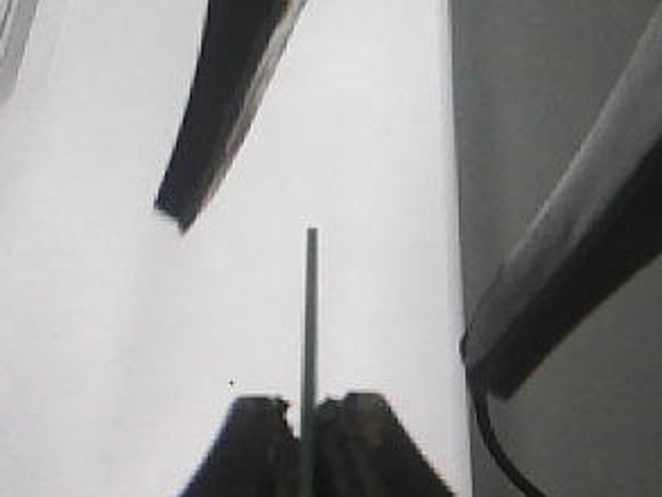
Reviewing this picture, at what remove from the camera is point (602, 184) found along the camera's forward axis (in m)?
0.157

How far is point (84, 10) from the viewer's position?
1.448ft

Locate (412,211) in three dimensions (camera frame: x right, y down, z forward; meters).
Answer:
(0.031, -0.014, 0.425)

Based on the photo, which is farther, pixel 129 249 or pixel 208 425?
pixel 129 249

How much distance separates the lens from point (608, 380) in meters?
1.334

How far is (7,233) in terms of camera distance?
0.376 meters

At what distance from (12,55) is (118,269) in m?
0.103

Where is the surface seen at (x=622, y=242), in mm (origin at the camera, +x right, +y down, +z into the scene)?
(39, -1, 151)

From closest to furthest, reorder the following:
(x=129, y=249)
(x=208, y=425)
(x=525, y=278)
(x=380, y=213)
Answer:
(x=525, y=278), (x=208, y=425), (x=129, y=249), (x=380, y=213)

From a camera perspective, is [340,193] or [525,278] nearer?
[525,278]

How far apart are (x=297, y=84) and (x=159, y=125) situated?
62 millimetres

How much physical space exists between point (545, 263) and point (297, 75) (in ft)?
0.987

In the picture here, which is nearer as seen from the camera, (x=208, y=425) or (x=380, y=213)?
(x=208, y=425)

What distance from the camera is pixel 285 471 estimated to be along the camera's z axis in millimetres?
114

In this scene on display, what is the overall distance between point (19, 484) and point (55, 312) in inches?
2.35

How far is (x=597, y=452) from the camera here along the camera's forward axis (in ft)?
4.169

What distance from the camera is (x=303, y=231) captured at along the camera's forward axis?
0.408 metres

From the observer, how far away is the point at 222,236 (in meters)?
0.398

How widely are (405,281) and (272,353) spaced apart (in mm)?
61

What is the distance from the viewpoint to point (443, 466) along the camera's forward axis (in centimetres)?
37.1

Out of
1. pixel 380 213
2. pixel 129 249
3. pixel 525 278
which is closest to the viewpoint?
pixel 525 278

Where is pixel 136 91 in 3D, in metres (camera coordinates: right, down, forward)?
(-0.075, -0.061, 0.425)

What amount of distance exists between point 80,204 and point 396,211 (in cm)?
11.9
